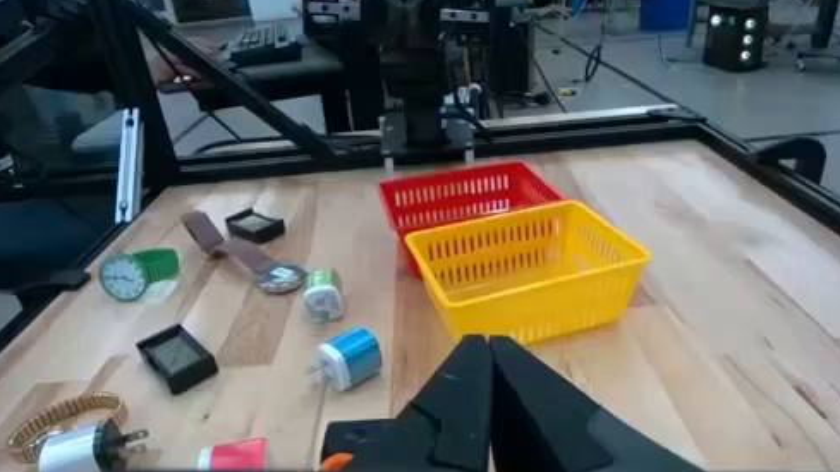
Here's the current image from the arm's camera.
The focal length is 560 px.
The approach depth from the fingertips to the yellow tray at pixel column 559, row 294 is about 24 cm.
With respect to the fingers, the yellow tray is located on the right.
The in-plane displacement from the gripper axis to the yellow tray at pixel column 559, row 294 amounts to 7 cm to the right and 9 cm down.
